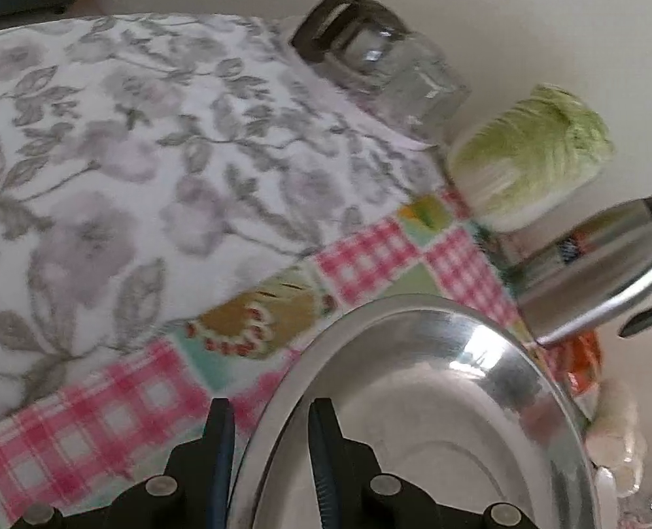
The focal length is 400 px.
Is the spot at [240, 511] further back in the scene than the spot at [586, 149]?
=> Nope
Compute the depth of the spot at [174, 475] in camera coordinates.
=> About 0.075 metres
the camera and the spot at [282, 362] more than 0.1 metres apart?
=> Yep
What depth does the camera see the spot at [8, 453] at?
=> About 0.118 metres
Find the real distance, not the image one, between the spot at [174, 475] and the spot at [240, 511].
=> About 0.025 metres
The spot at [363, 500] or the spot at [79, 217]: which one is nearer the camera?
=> The spot at [363, 500]
